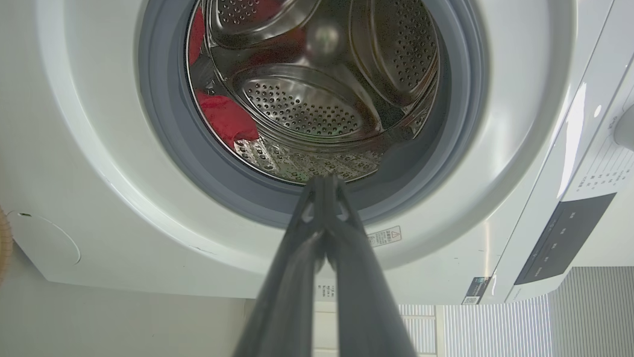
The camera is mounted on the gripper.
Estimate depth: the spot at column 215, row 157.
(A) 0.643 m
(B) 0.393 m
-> B
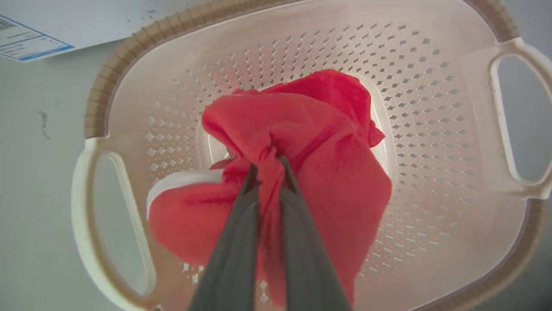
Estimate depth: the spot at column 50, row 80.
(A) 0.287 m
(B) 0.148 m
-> A
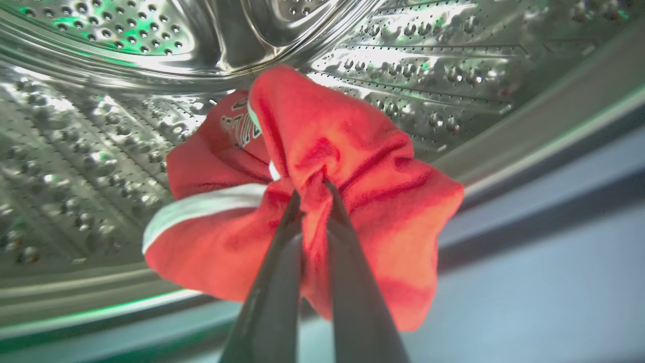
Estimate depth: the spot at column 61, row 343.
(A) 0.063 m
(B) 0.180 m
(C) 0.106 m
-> C
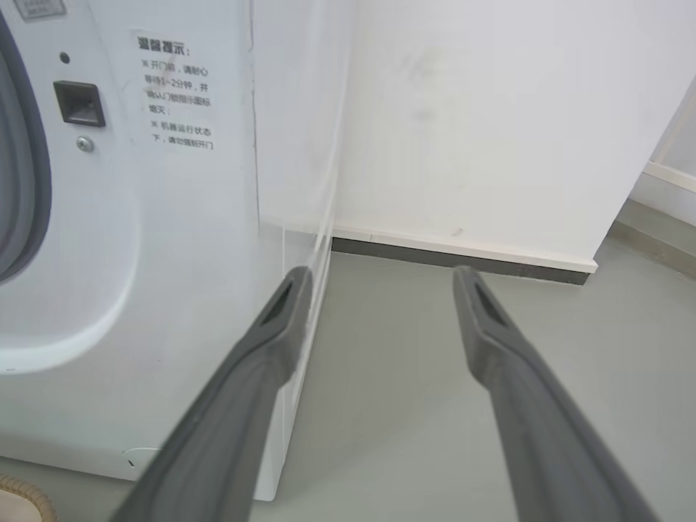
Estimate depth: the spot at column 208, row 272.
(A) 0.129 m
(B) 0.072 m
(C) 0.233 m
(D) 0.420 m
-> C
